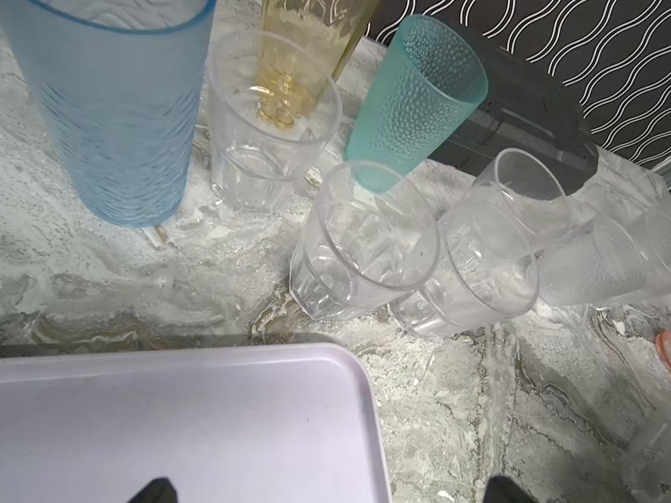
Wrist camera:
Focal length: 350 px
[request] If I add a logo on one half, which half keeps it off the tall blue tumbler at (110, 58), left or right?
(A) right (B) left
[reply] A
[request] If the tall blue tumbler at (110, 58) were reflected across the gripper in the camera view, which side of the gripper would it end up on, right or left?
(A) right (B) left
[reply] A
